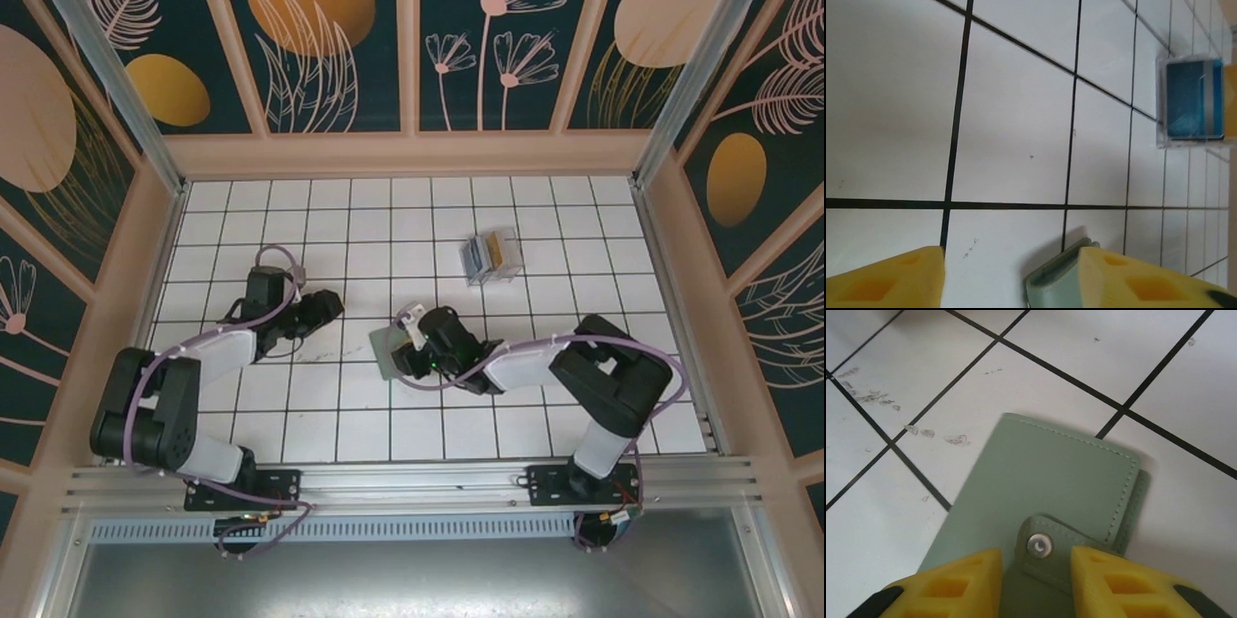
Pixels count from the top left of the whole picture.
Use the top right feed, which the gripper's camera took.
> Point the gripper at the holder seen at (1056, 287): going by the camera picture, up or down?
In the picture, down.
> Looking at the image, how far left or right of the fingertips is the cards seen at (1191, 100)?
20.4 centimetres to the right or so.
> How far forward until the jaws are level with the cards seen at (1191, 100)?
Still 24.6 centimetres.
> Distance the end effector must still advance to draw even with the holder seen at (1056, 287)?
5.3 centimetres along the approach axis.
